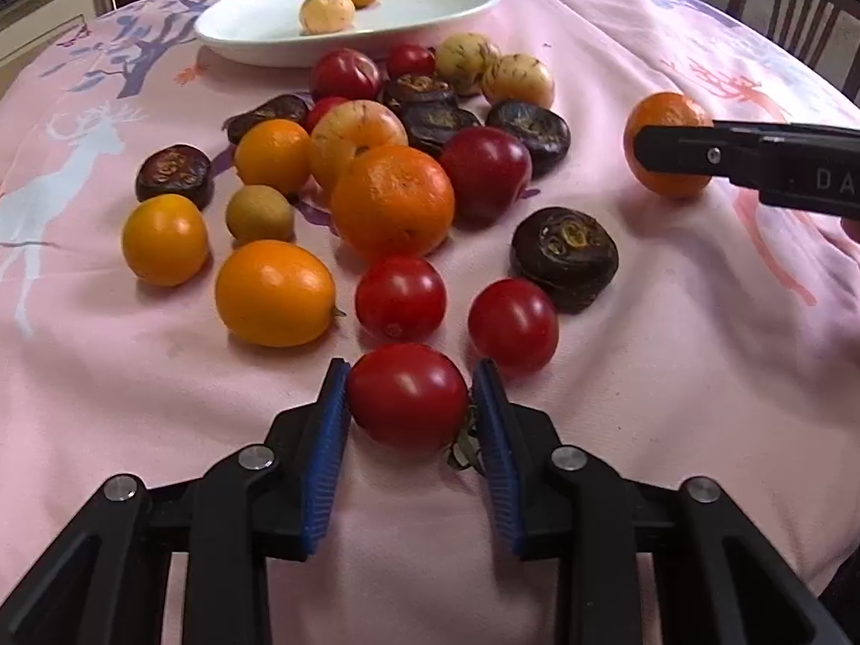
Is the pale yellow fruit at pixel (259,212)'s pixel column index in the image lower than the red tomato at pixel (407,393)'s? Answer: yes
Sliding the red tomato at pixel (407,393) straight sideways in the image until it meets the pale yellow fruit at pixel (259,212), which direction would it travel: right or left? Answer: left
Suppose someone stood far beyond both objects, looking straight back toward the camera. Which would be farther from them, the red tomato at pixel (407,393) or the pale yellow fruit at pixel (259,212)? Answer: the red tomato
